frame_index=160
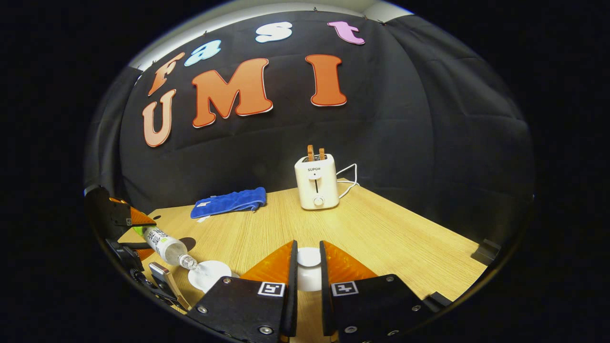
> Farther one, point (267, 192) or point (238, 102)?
point (267, 192)
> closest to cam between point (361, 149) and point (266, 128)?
point (266, 128)
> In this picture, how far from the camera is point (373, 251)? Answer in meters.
0.234
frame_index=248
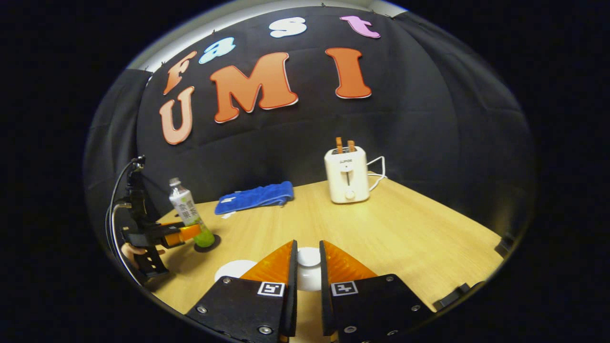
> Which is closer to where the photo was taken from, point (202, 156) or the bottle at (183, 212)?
bottle at (183, 212)
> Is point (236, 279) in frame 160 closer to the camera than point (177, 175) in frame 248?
Yes
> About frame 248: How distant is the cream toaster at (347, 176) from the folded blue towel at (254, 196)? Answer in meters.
0.384
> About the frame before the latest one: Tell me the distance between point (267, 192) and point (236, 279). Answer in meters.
0.662
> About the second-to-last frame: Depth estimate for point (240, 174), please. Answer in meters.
0.656
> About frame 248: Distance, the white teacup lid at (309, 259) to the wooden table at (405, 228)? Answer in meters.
0.255
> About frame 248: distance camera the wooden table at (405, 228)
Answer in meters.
0.257
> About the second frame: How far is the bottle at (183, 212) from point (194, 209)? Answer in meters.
0.031
